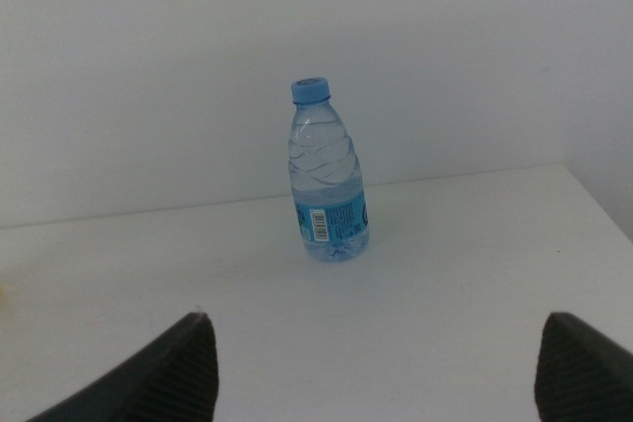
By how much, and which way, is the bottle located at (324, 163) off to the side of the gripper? 3 cm to the left
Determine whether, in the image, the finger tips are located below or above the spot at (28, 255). below
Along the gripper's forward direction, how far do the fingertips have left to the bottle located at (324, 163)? about 34 cm
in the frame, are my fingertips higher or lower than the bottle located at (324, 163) lower
